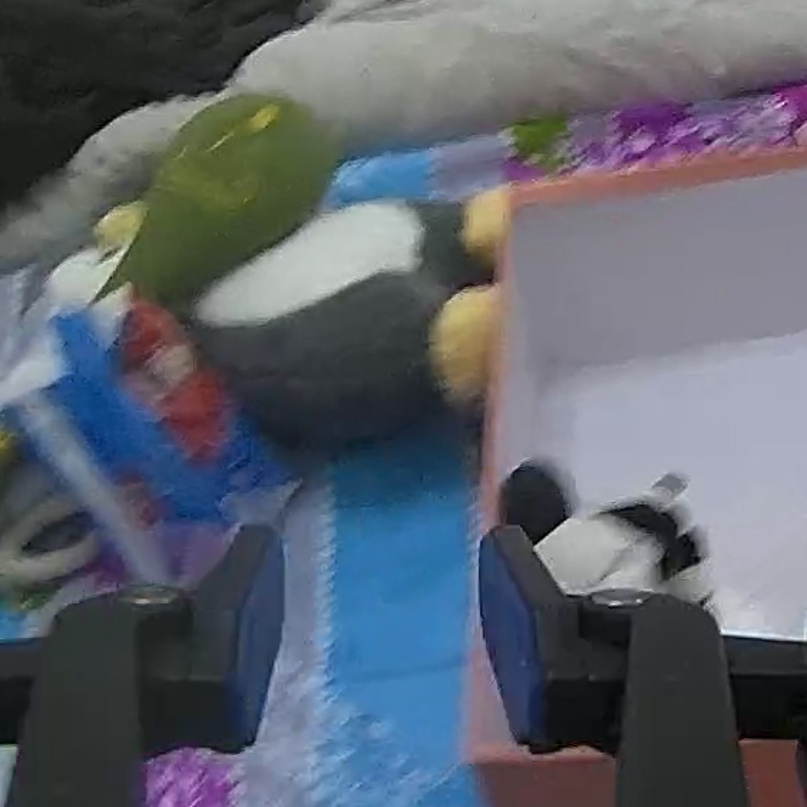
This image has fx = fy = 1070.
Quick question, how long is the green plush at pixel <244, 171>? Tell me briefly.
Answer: 0.129 metres.
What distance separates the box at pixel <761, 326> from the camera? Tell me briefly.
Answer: Looks like 0.576 metres.
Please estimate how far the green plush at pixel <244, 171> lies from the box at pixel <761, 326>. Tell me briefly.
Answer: approx 0.301 metres
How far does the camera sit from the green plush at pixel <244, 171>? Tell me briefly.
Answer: Depth: 0.572 metres.
